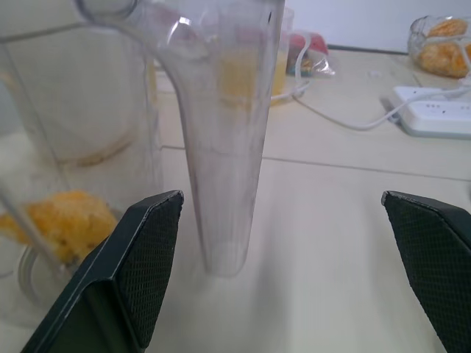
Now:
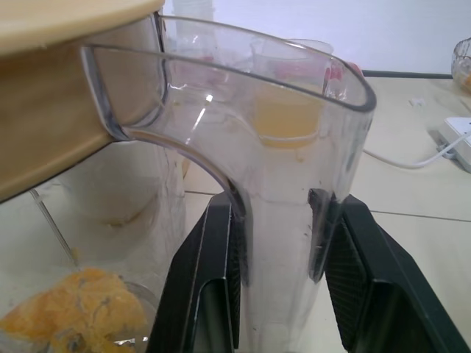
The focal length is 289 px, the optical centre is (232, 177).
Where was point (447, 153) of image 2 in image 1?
[392, 117]
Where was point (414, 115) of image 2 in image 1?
[370, 85]
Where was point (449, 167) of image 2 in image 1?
[393, 130]
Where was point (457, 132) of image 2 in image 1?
[401, 99]
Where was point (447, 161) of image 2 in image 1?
[392, 125]
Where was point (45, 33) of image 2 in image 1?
out of view
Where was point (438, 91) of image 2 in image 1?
[394, 65]
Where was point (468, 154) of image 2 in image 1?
[410, 119]
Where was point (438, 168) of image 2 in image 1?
[384, 130]
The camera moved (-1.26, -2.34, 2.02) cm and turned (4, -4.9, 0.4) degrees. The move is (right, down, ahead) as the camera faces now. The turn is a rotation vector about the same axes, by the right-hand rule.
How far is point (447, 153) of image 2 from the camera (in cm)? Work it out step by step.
Same point in image 1: (392, 117)
Lens distortion: small
Corrected for the turn = (392, 117) rotated by (-4, 4.9, -0.4) degrees = (423, 134)
Shift in x = 423 - 447 = -24 px
Pixels from centre = 423 - 232 = 191 px
Depth = (focal length × move right - pixels from centre × move ahead) / shift = (289 × (-1.26) - 191 × 2.02) / (-24) = (-364.14 - 385.82) / (-24) = -749.96 / (-24) = 31.2 cm
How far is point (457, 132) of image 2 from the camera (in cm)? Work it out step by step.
Same point in image 1: (401, 99)
Lens distortion: small
Corrected for the turn = (401, 99) rotated by (-4, 4.9, -0.4) degrees = (432, 115)
Shift in x = 432 - 457 = -25 px
Pixels from centre = 432 - 232 = 200 px
Depth = (focal length × move right - pixels from centre × move ahead) / shift = (289 × (-1.26) - 200 × 2.02) / (-25) = (-364.14 - 404) / (-25) = -768.14 / (-25) = 30.7 cm
